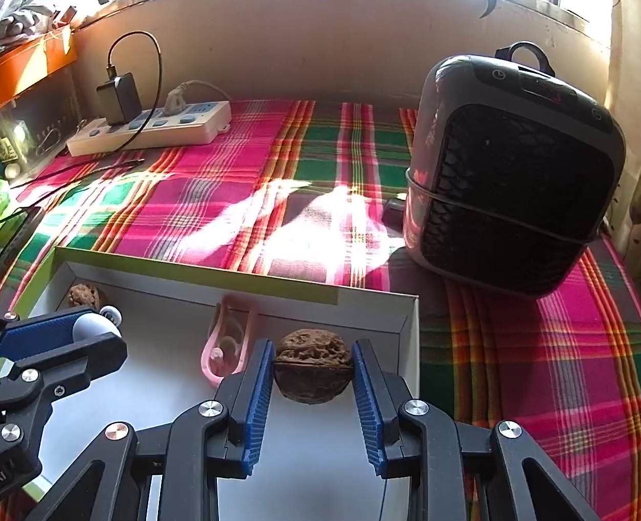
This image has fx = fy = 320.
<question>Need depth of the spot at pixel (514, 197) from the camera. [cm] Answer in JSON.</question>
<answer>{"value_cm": 13}</answer>
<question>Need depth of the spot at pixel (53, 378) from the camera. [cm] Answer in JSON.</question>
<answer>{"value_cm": 8}</answer>
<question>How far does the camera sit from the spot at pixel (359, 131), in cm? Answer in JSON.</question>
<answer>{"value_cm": 34}</answer>
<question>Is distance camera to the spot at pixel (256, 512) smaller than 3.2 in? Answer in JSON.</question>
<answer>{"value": false}</answer>
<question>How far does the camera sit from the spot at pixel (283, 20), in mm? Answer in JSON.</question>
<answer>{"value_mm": 342}</answer>
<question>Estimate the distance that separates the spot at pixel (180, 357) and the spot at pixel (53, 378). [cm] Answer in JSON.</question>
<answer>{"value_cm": 8}</answer>
